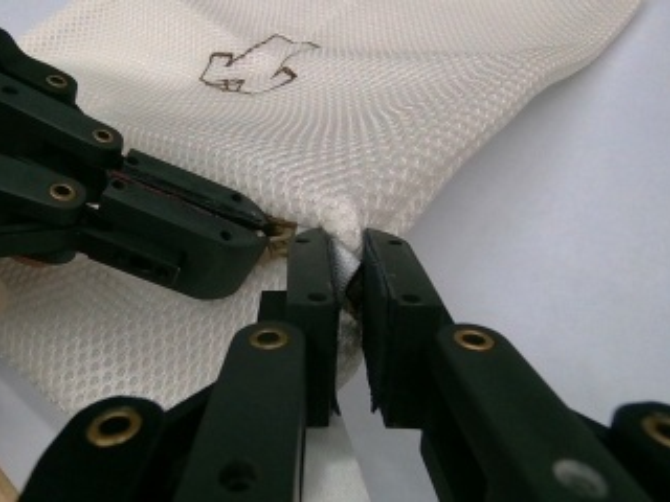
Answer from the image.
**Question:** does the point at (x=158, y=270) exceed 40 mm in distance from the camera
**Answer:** yes

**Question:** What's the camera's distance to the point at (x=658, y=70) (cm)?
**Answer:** 23.5 cm

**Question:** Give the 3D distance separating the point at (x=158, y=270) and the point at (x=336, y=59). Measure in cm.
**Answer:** 16.0 cm

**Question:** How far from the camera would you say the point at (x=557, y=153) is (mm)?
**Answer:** 203 mm

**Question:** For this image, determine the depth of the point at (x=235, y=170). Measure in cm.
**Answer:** 11.3 cm

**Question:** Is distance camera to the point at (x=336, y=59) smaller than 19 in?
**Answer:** yes

